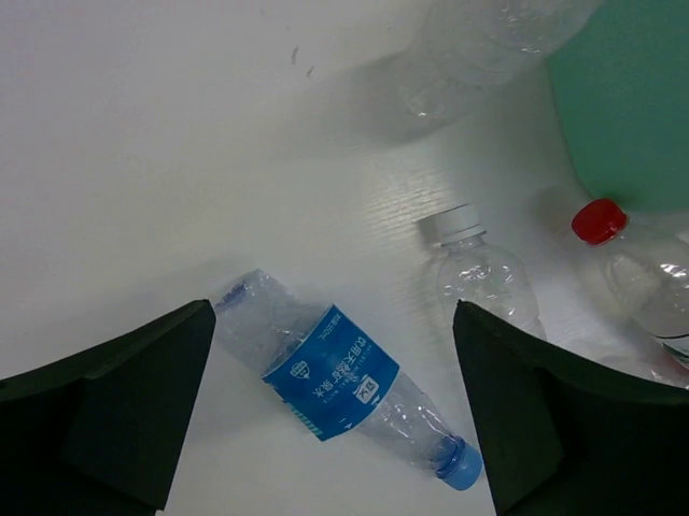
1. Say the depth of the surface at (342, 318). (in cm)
28.5 cm.
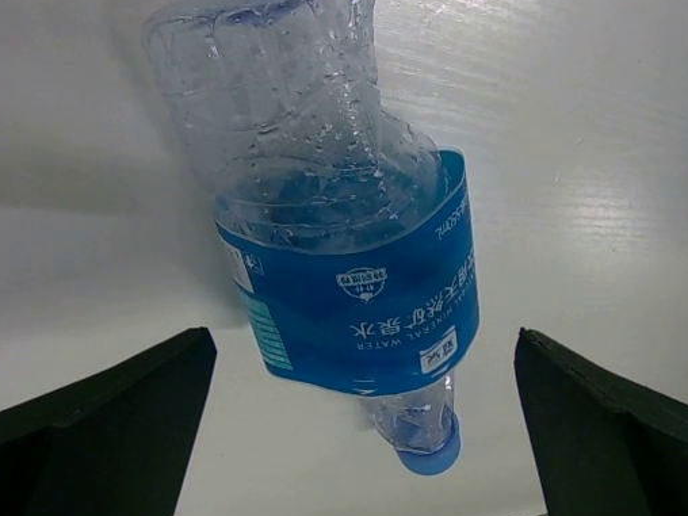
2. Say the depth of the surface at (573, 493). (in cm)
10.0 cm.
